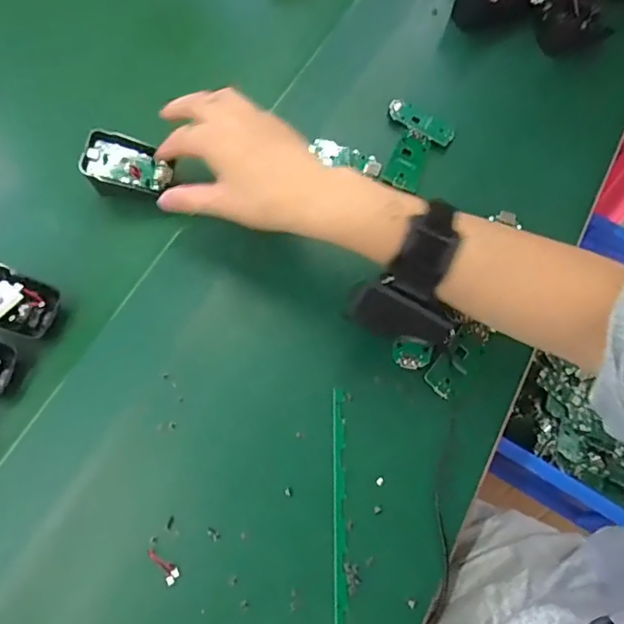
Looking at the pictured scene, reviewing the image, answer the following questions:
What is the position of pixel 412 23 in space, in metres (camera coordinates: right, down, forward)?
(0.103, -0.296, 0.523)

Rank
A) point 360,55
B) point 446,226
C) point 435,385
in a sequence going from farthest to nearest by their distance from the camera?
point 360,55 > point 435,385 > point 446,226

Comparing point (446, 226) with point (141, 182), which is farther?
point (141, 182)

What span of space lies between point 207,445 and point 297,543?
9.0 centimetres

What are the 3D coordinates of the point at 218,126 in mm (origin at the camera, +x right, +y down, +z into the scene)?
(-64, -126, 346)

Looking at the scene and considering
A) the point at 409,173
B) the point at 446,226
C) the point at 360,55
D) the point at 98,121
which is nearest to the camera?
the point at 446,226

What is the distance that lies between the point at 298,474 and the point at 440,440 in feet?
0.348

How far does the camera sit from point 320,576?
1.108 ft

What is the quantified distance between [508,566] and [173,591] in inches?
10.16

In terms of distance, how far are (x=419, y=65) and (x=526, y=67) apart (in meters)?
0.114

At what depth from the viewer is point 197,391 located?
14.59 inches

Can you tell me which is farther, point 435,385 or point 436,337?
point 435,385

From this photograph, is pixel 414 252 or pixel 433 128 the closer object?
pixel 414 252

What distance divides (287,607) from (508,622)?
15.4 cm

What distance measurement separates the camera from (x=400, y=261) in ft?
1.100

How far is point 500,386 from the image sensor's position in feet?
1.293

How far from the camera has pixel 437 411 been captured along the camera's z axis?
14.87 inches

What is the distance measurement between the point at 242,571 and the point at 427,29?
0.524 meters

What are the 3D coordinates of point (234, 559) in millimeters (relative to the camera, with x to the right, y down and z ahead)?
(-51, 163, 335)

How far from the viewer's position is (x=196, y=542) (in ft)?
1.104

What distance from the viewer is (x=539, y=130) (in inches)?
21.06

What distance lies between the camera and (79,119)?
2.269 ft

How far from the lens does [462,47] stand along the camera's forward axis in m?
0.524
